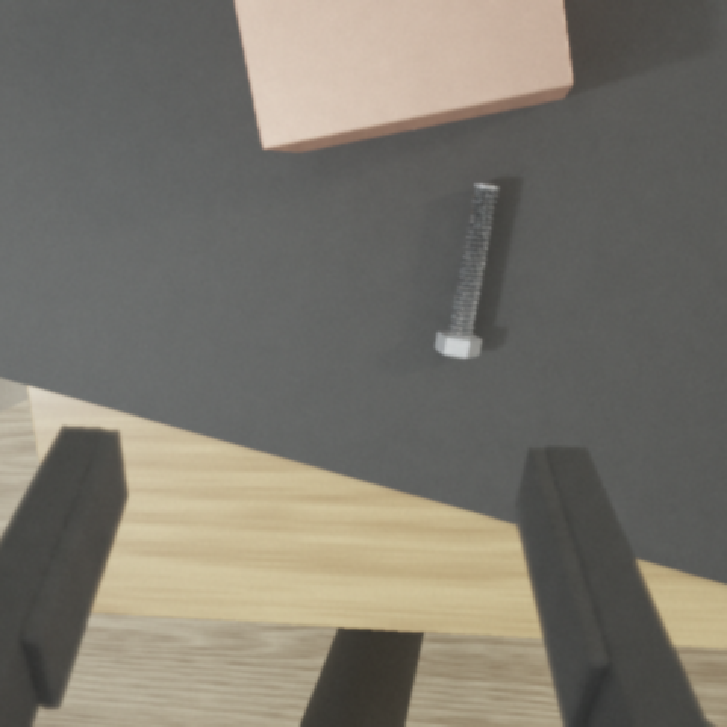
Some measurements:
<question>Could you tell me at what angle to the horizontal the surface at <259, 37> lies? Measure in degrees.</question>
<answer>About 0°</answer>
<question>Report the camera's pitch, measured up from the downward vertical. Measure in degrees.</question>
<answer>About 17°</answer>
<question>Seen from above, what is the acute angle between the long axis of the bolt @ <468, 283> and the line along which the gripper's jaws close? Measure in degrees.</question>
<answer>About 85°</answer>
